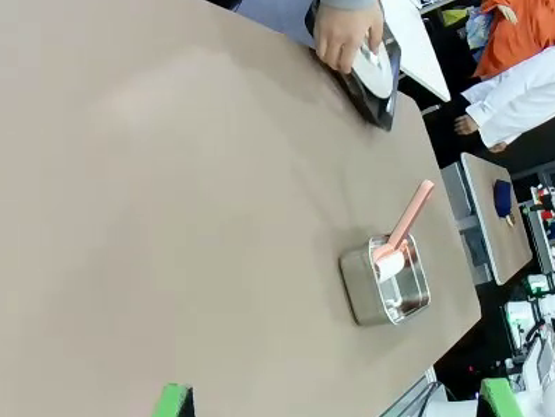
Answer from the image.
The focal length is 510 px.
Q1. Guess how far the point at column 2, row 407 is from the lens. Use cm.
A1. The point at column 2, row 407 sits about 28.6 cm away.

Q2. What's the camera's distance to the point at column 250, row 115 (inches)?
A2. The depth is 25.2 in.

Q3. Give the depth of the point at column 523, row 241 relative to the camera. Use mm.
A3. That's 2627 mm.

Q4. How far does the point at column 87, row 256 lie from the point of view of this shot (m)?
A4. 0.386 m from the camera.

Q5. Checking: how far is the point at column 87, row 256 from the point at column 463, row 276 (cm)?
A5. ~98.2 cm

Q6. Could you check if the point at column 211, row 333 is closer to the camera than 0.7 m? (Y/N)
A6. Y.

